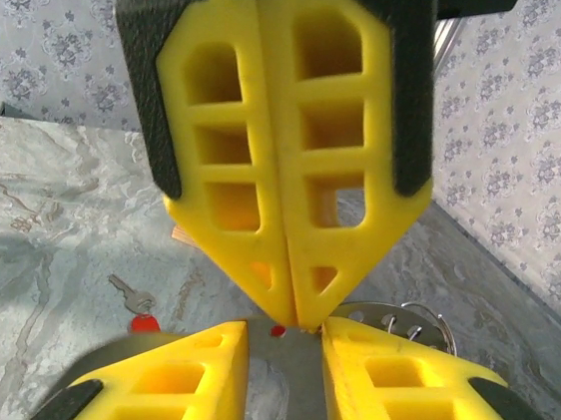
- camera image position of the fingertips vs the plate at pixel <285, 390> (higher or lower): Higher.
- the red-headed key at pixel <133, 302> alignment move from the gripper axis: Left by 5.3 inches; down by 6.6 inches.
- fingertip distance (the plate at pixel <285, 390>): 10.4 inches.
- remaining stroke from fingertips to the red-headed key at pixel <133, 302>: 8.0 inches.
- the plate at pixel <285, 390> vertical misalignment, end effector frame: Down by 8.5 inches.
